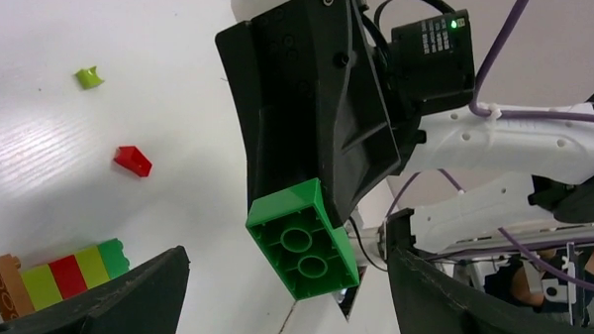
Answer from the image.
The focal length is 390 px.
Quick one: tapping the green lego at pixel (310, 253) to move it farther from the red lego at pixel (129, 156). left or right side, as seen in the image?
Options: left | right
left
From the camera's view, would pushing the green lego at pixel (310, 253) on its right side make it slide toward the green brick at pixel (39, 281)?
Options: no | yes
yes
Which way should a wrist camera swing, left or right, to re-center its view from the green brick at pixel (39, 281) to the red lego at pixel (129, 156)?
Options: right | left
right
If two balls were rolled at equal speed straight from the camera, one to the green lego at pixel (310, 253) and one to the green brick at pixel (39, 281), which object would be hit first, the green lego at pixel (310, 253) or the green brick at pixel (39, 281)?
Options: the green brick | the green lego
the green lego
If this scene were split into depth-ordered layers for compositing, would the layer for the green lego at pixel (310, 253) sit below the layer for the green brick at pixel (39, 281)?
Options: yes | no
no
